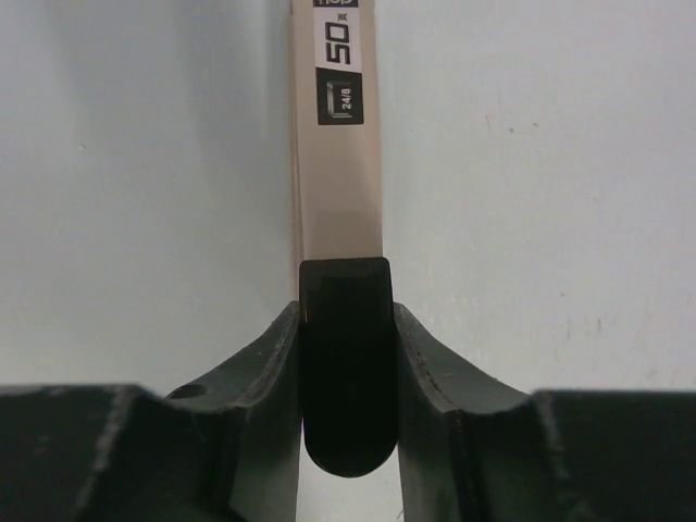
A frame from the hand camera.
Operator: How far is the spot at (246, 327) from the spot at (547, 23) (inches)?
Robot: 7 inches
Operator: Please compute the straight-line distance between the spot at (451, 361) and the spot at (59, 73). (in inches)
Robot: 6 inches
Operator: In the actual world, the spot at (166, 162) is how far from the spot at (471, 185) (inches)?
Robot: 5 inches
